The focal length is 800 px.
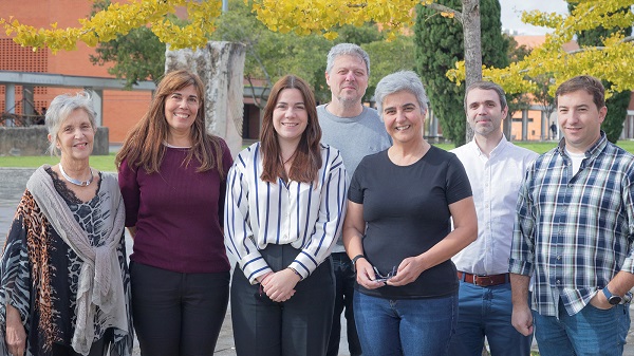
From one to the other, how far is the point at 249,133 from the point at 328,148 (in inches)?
2340

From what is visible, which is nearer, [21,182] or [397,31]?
[397,31]

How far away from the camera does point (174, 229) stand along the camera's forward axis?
4.23 m

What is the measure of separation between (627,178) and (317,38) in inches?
1402

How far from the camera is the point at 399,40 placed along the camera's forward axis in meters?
39.9

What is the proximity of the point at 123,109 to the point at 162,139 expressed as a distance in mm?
49912

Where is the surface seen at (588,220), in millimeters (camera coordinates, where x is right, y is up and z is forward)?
(1283, -200, 3768)

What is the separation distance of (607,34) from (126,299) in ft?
78.7

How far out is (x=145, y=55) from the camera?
39562 mm

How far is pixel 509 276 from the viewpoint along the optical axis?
14.1ft

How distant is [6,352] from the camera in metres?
4.05

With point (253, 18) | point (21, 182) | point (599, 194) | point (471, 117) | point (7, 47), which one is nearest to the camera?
point (599, 194)

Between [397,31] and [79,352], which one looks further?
[397,31]

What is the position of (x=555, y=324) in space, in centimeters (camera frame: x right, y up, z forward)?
(119, -73, 397)

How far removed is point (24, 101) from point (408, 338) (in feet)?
136

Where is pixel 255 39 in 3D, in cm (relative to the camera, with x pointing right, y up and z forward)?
(-300, 671, 3859)

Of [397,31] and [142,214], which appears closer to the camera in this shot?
[142,214]

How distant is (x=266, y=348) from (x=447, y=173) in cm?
124

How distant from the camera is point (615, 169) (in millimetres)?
3768

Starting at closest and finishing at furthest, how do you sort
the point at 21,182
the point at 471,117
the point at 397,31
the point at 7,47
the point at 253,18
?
1. the point at 471,117
2. the point at 397,31
3. the point at 21,182
4. the point at 253,18
5. the point at 7,47

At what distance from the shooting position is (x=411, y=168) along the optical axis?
3902 millimetres

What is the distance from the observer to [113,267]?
4137 millimetres

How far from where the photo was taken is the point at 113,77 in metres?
46.5
